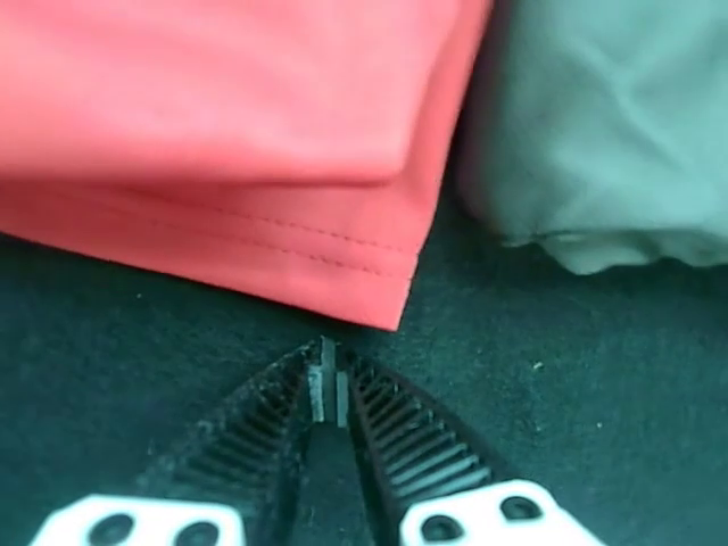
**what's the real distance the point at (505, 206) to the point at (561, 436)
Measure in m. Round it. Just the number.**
0.07

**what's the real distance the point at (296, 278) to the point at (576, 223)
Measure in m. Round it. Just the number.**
0.06

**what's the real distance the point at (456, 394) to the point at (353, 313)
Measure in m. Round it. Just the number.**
0.04

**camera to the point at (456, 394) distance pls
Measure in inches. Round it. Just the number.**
5

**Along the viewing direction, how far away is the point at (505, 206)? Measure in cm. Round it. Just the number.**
10

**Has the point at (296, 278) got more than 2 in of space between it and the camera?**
Yes

